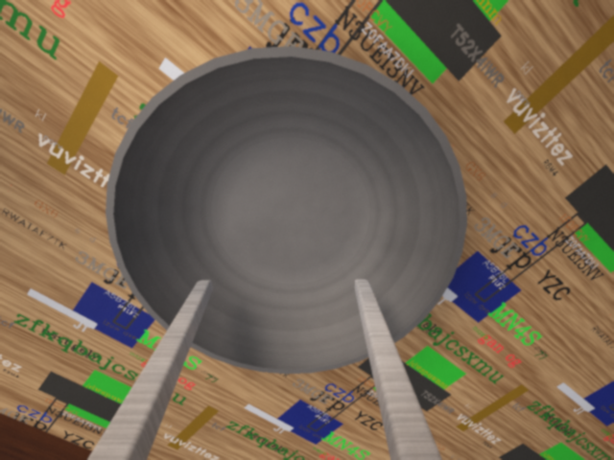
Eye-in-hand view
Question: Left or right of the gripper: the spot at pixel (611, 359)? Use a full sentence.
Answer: For alignment with the spot at pixel (611, 359), the direction of travel is right.

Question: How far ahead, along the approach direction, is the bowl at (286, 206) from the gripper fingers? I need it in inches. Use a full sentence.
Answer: The remaining forward travel before the fingers are even with the bowl at (286, 206) is 1.1 inches.

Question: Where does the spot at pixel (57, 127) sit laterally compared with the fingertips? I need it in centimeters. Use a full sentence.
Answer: With respect to the gripper tips, the lateral displacement of the spot at pixel (57, 127) is 10.3 centimeters left.

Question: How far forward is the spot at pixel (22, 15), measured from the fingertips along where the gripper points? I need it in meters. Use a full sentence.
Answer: To be level with the spot at pixel (22, 15), the gripper must still advance 0.036 meters.

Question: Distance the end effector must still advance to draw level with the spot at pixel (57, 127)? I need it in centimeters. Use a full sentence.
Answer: The fingertips would draw level with the spot at pixel (57, 127) after a forward move of 3.4 centimeters.

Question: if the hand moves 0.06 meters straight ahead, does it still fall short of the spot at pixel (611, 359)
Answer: no

